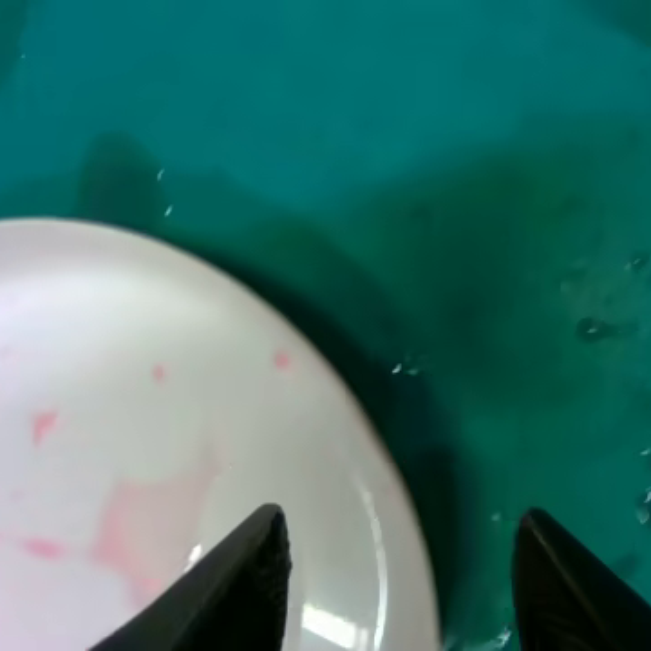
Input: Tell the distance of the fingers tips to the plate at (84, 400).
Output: approx 0.101 m
